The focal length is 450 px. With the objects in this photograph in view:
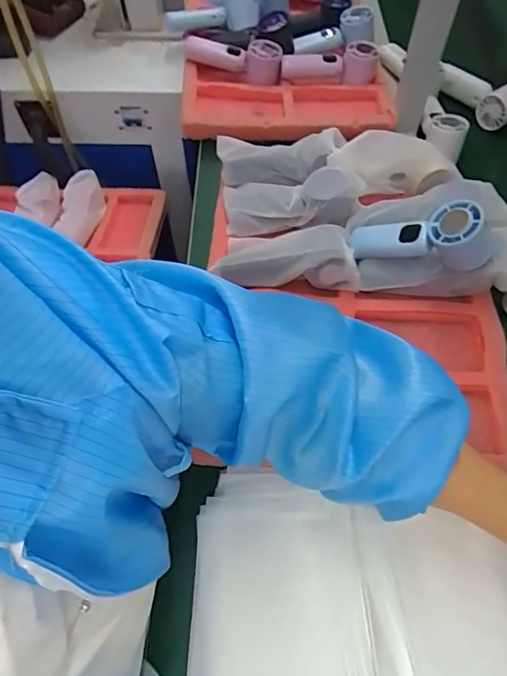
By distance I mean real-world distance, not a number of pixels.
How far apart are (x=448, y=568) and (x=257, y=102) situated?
695 millimetres

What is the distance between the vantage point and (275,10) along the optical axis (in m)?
0.751

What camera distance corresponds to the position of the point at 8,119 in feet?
2.577

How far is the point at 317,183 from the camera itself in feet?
1.850

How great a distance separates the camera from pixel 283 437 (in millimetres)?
319

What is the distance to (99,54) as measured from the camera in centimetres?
81.9

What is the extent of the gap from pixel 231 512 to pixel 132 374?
9.37 inches

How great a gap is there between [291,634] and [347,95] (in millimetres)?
750

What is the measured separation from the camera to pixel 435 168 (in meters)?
0.594

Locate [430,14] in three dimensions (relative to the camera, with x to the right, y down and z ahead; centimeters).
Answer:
(29.1, -52.7, 74.8)

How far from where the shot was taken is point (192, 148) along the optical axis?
2.662ft

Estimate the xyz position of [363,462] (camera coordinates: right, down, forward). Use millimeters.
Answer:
(75, 85, 302)

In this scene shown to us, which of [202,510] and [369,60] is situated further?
[369,60]

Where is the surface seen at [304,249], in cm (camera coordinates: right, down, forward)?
(5.9, -10.0, 51.8)

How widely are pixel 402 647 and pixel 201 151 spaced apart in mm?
674

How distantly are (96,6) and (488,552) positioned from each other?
3.600ft

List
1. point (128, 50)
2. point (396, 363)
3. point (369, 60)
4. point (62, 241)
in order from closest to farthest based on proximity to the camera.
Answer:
point (62, 241) → point (396, 363) → point (369, 60) → point (128, 50)

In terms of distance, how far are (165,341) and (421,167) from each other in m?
0.508

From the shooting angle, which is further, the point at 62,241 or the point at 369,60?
the point at 369,60

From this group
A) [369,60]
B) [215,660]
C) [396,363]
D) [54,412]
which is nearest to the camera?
[54,412]

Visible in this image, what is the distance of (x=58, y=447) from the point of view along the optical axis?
186 millimetres

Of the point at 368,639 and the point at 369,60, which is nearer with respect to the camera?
the point at 368,639

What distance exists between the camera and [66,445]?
18.6cm
